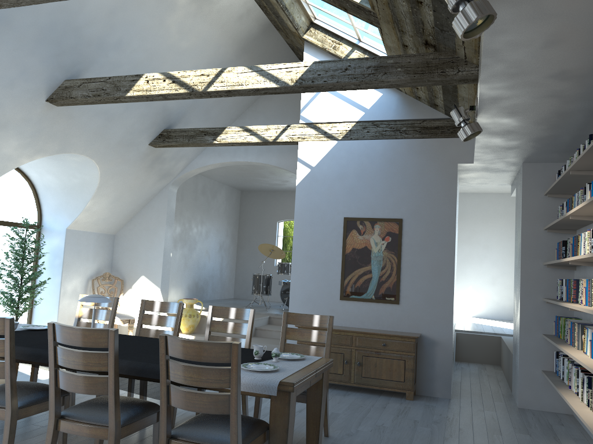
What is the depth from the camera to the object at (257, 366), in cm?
328.2
